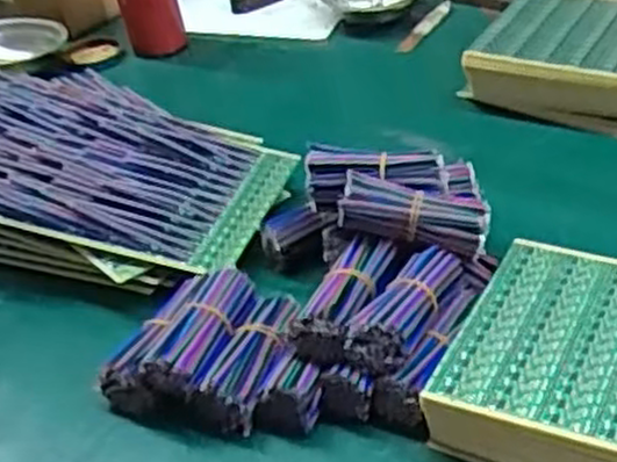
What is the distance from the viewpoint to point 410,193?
61.8 centimetres

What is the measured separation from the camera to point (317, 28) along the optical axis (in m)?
1.088

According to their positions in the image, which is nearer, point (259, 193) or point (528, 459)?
point (528, 459)

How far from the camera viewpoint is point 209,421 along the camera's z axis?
1.885 ft

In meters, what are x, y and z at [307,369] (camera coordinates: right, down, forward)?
(0.001, 0.089, 0.565)

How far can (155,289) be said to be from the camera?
0.698m

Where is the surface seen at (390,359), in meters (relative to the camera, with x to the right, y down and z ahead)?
(0.052, 0.080, 0.543)

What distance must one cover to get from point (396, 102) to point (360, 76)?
80 millimetres

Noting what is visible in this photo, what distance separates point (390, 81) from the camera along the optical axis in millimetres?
957

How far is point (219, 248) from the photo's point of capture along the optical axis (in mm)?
698

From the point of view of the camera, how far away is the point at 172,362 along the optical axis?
1.874 ft

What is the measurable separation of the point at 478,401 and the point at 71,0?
33.45 inches

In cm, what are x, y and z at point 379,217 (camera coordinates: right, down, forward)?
(5.0, -0.9, 60.9)

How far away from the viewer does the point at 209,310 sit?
605mm

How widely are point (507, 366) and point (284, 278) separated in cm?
22.8

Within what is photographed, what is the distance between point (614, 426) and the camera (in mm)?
466

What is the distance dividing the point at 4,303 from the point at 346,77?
17.86 inches

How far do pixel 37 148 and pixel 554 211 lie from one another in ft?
1.417

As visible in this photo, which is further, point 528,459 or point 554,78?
point 554,78

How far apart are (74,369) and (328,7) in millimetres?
593
